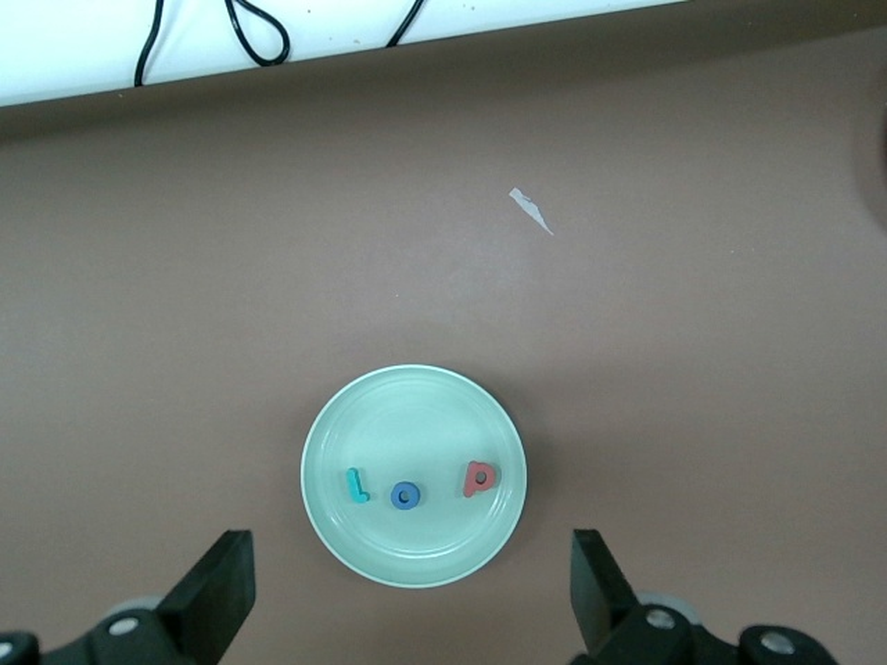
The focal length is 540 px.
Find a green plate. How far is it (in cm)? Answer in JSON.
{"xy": [408, 423], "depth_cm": 48.7}
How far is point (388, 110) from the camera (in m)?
0.483
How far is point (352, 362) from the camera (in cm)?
49.1
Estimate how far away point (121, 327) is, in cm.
49.7
